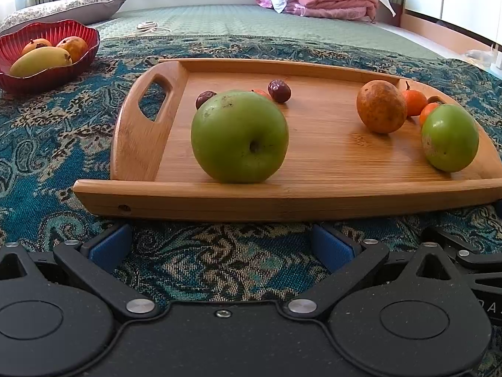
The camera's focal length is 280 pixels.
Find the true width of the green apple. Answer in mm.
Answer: 55
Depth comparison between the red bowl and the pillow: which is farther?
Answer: pillow
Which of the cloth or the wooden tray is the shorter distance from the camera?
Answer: wooden tray
